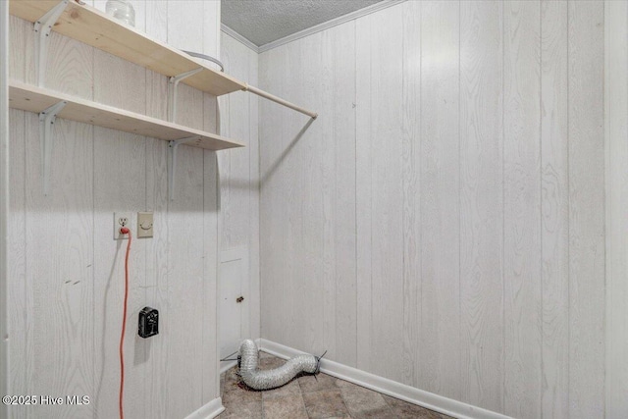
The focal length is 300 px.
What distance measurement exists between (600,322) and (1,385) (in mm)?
1958

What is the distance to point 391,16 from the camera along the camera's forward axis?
182 centimetres

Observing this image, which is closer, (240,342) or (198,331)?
(198,331)

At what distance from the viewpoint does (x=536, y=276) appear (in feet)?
4.77

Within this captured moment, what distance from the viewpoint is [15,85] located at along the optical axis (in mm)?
770

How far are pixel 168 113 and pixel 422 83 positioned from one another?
1.37m

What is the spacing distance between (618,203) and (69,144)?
2222mm

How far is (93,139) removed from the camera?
1157mm

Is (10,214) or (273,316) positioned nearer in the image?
(10,214)

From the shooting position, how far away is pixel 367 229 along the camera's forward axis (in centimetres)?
191

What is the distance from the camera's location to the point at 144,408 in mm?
1325

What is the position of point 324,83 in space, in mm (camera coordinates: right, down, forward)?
(71, -868, 2070)

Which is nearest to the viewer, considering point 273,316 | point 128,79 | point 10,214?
point 10,214

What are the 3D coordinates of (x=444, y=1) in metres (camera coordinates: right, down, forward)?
(0.73, -1.15, 1.66)

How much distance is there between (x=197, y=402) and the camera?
1551 mm

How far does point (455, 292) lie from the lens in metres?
1.63

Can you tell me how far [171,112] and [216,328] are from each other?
1145mm

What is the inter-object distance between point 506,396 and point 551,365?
0.27 metres

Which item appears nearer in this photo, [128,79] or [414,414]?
[128,79]

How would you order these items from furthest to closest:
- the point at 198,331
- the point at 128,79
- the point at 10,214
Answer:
the point at 198,331, the point at 128,79, the point at 10,214

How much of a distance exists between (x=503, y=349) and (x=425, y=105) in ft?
4.46

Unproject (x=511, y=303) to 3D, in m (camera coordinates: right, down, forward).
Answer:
(0.99, 0.47, 1.50)

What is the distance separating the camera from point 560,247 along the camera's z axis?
140 centimetres
